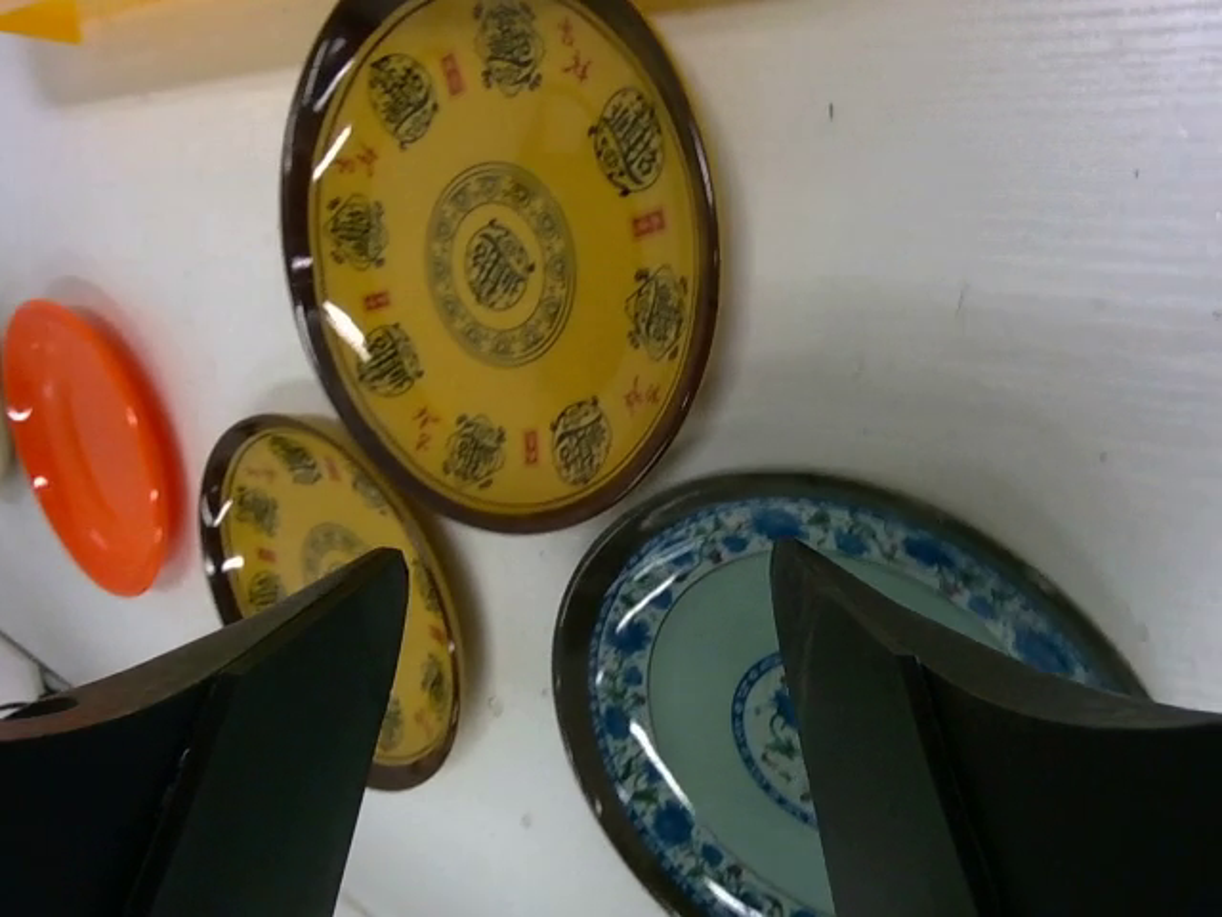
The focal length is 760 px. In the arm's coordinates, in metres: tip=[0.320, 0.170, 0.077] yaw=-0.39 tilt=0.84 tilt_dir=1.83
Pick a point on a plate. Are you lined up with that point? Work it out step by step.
Plate: at (499, 190)
Going straight down, the gripper lands at: (688, 509)
Gap right in the image ≈ -0.061 m
Gap up in the image ≈ 0.078 m
Image right, in the arm's axes = (cos(yaw), sin(yaw)) = (cos(-0.39), sin(-0.39)) = (0.925, -0.380)
Image up, in the arm's axes = (-sin(yaw), cos(yaw)) = (0.380, 0.925)
Move = gap right * image right + gap up * image up = -0.061 * (0.925, -0.380) + 0.078 * (0.380, 0.925) = (-0.027, 0.095) m
New position = tip + move = (0.320, 0.170) + (-0.027, 0.095) = (0.293, 0.265) m
Length of the move = sqrt((-0.027)^2 + 0.095^2) = 0.099 m
Lined up (within 0.02 m)? 0.099 >= 0.02, so no
